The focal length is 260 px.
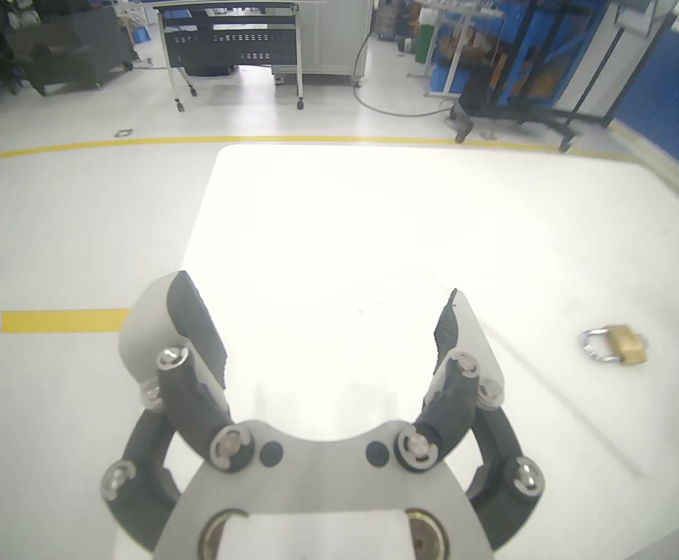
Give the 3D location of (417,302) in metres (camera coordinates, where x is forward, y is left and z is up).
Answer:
(0.285, -0.099, -0.025)

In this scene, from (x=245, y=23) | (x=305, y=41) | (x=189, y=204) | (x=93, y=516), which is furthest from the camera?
(x=305, y=41)

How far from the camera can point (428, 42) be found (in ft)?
10.087

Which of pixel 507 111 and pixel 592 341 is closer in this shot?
pixel 592 341

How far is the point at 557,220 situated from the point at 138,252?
1.488 metres

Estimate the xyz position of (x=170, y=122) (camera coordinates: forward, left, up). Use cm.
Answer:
(196.9, 128.0, 127.9)

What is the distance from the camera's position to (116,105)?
84.30 inches

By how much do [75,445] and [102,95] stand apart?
3.167 m

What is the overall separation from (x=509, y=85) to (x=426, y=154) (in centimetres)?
283.3

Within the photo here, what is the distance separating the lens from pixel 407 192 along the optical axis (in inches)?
15.69

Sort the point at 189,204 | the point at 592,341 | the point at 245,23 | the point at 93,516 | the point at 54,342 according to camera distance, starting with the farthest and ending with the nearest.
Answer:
the point at 245,23, the point at 189,204, the point at 54,342, the point at 93,516, the point at 592,341

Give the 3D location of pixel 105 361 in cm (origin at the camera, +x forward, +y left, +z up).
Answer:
(88.3, 81.4, -29.5)

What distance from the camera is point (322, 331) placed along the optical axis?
0.258 metres

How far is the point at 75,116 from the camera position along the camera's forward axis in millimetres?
2012

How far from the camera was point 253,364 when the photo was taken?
0.233 metres

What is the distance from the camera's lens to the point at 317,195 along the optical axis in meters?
0.377

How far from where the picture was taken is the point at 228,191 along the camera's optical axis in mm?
366

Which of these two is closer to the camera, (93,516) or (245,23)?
(93,516)

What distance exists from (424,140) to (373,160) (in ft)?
6.487

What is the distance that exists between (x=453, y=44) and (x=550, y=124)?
1.333m

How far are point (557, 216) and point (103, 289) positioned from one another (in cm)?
149.8

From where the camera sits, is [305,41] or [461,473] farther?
[305,41]

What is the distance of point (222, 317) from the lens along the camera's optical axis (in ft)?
0.839
